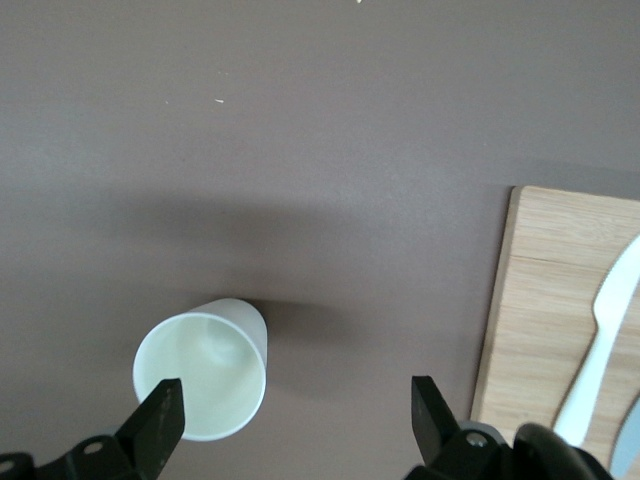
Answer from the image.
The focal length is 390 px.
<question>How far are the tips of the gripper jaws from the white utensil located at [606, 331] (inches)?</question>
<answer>I estimate 9.8 inches.</answer>
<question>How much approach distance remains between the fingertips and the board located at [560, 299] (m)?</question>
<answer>0.118 metres from the fingertips.</answer>
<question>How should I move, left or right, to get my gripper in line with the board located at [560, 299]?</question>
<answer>I'd say right.</answer>
